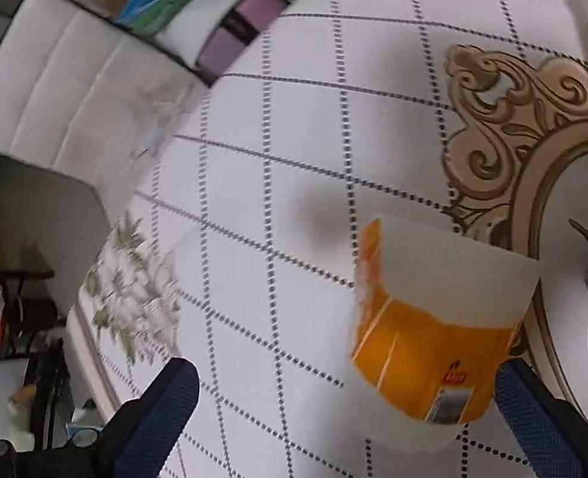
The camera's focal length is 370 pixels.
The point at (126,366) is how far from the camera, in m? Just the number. 0.34
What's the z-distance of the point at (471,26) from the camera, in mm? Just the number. 193
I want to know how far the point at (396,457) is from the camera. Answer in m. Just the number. 0.20
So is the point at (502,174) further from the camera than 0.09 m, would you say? yes
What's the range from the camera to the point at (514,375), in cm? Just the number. 9
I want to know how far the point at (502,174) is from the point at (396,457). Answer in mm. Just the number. 188
